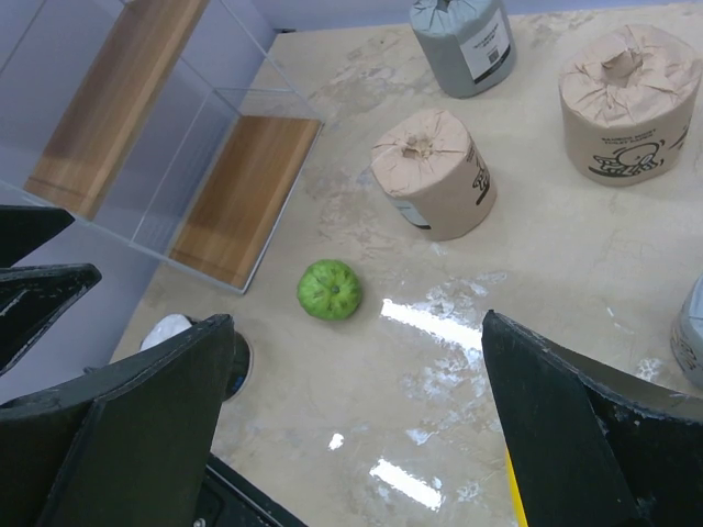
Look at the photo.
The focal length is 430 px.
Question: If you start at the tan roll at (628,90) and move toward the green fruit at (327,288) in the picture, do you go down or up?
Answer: down

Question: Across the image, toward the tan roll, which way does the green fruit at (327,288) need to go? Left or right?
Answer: right

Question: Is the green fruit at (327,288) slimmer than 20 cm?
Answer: Yes

